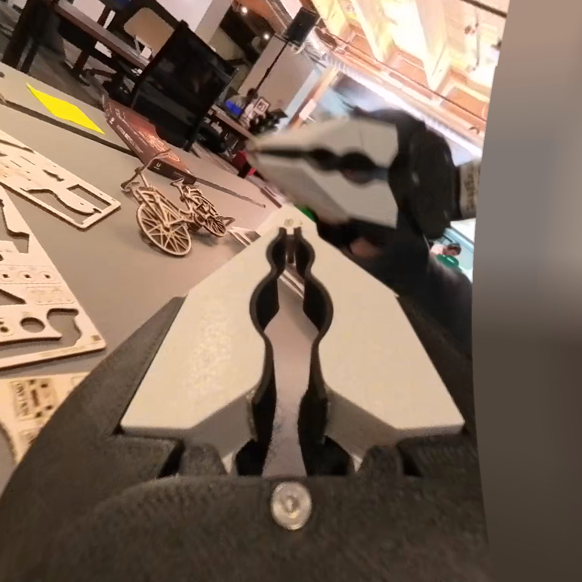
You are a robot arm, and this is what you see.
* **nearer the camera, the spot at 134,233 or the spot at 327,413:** spot at 327,413
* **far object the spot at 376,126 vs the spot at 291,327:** spot at 291,327
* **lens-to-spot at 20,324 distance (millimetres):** 190
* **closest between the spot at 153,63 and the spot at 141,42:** spot at 153,63
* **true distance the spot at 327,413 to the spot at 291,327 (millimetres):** 336
